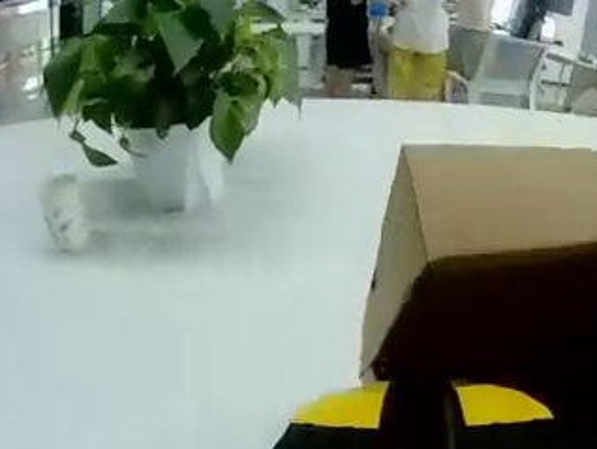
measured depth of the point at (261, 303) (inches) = 16
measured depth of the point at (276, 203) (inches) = 22
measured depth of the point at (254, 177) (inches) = 25
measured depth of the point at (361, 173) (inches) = 25
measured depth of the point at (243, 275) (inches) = 17
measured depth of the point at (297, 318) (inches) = 15
